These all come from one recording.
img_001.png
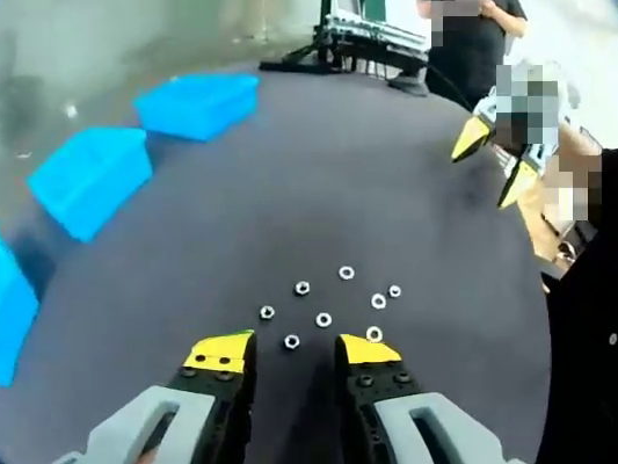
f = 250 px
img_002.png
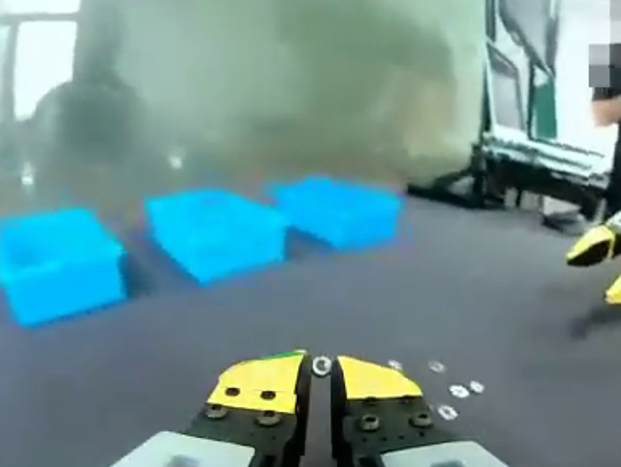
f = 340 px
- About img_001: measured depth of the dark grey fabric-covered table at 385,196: 21.8 centimetres
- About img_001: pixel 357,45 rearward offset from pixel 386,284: 33.2 centimetres
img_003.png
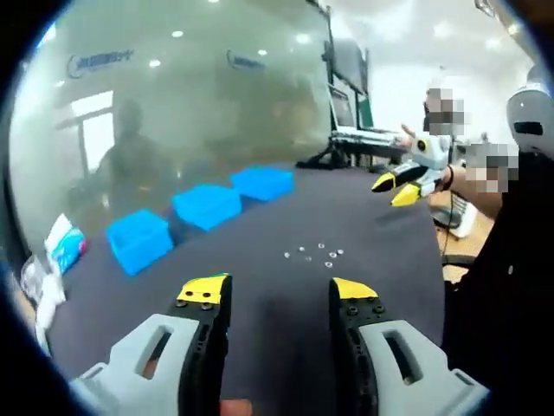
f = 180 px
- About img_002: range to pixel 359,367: 9.5 centimetres
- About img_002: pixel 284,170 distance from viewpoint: 71.9 centimetres
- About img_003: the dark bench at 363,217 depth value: 36.0 centimetres
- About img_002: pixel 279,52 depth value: 61.9 centimetres
